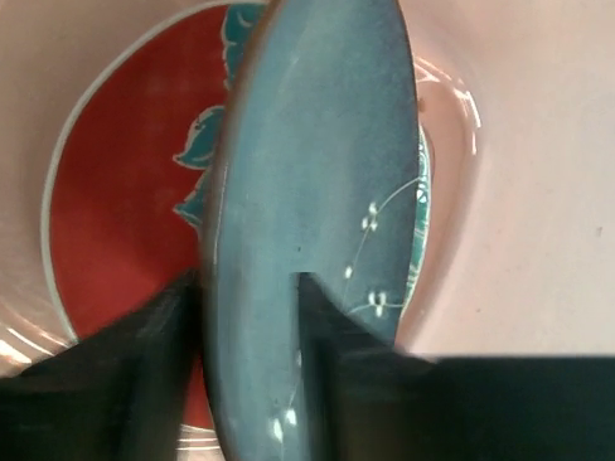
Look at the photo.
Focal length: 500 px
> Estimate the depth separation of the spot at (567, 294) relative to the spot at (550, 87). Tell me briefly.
About 6.4 centimeters.
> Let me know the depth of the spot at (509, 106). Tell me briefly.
That's 37.5 centimeters.
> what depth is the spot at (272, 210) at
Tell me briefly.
The camera is 14.8 centimeters from the spot at (272, 210).
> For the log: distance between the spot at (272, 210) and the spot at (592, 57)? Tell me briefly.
I'd say 39.1 centimeters.
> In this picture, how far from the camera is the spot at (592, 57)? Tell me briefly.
42.2 centimeters or so.
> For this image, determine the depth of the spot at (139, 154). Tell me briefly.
That's 20.8 centimeters.
